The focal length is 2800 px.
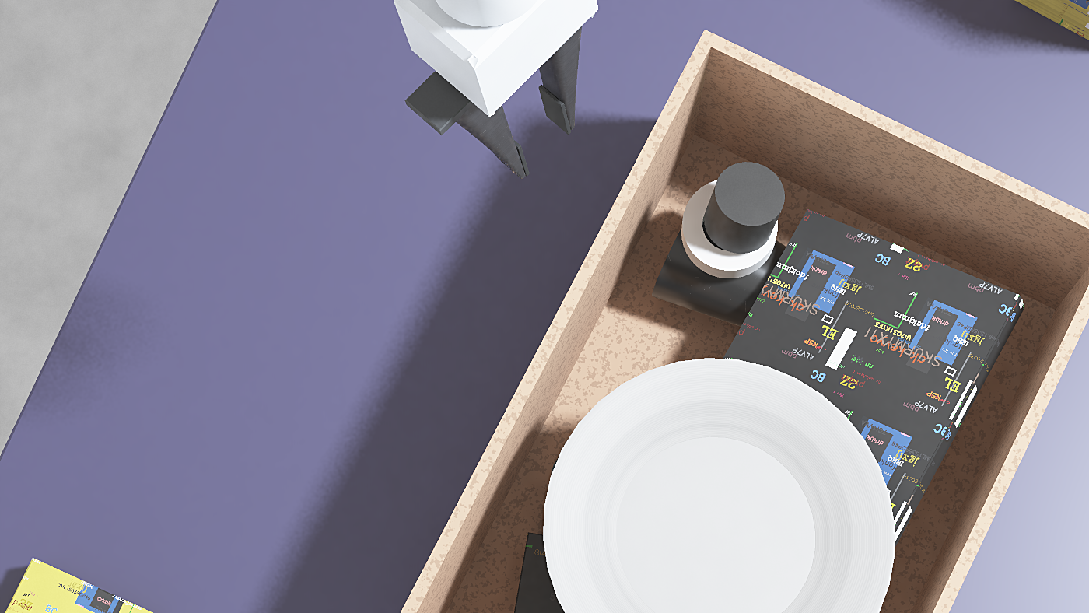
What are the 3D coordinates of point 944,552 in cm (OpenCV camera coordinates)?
(23.2, 14.3, 162.3)

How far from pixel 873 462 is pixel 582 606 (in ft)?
0.597

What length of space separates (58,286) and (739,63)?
3.461 ft

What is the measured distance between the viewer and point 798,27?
1748mm

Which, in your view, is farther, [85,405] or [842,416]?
[85,405]

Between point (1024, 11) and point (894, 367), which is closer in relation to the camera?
point (894, 367)

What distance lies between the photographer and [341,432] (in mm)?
1687

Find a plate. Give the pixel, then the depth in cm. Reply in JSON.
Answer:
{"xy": [717, 499], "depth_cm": 155.5}

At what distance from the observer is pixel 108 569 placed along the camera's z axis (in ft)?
5.469

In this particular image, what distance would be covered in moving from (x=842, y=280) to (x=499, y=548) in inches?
10.17

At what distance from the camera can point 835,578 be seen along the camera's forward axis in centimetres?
154.4

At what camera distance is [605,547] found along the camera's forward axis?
60.58 inches

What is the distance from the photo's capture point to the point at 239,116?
173.3 cm

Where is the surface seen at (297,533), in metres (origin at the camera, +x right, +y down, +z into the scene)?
(-0.147, 0.135, 1.672)

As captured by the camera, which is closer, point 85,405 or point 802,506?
point 802,506

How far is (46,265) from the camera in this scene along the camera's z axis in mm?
2473

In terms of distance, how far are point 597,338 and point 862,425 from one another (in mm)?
194

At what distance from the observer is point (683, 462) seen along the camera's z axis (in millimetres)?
1558
